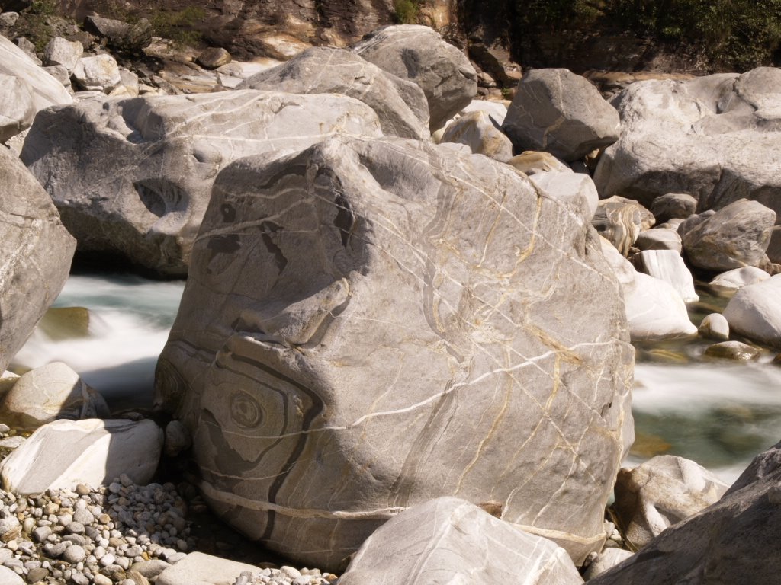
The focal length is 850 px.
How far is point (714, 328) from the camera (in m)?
7.793
